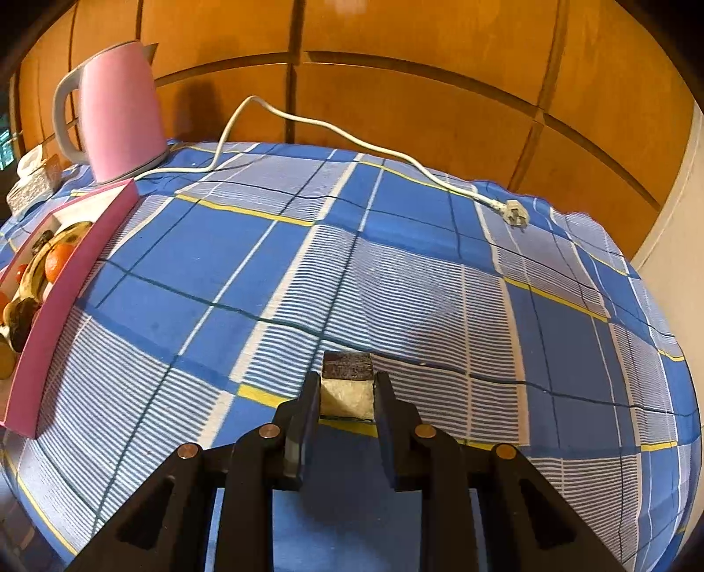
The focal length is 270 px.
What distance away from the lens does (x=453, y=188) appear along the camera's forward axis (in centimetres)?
31.6

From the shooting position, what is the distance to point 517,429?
12.7 cm

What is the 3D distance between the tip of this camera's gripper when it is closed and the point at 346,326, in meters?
0.044

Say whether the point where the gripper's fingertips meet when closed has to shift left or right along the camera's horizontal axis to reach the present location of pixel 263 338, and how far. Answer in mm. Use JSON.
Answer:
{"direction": "left", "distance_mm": 50}

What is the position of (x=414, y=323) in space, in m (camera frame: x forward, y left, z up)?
(0.173, -0.045, -0.010)

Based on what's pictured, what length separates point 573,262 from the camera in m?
0.262

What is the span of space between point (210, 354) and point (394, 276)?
0.138 m

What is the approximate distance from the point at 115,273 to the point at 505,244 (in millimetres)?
381

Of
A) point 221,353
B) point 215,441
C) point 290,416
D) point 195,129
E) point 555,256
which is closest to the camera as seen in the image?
point 290,416

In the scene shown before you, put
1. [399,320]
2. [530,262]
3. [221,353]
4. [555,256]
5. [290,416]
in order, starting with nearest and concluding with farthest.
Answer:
[290,416], [221,353], [399,320], [530,262], [555,256]

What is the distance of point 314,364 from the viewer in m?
0.146

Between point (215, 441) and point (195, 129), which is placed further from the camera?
point (195, 129)

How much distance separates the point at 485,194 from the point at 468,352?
0.280 meters

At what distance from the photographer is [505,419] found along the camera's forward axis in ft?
0.432

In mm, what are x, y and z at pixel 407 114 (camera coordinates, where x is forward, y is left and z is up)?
(321, -91, 288)

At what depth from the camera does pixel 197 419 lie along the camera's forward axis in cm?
11.4

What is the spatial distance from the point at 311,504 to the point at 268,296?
12.8cm

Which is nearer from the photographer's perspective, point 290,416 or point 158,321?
point 290,416

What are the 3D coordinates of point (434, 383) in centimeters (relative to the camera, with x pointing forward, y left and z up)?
(14.6, -5.1, -4.4)

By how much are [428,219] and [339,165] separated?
143 millimetres

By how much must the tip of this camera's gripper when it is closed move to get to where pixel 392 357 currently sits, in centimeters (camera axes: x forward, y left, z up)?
(2.5, -2.6, 0.7)

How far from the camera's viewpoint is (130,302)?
15.2 cm

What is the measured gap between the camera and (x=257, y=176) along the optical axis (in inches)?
11.18

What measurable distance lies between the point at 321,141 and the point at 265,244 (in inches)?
11.18

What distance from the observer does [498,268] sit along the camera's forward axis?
8.82 inches

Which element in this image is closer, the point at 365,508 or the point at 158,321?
the point at 365,508

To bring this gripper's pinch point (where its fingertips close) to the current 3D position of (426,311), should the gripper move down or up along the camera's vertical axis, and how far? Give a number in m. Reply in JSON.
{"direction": "up", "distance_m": 0.034}
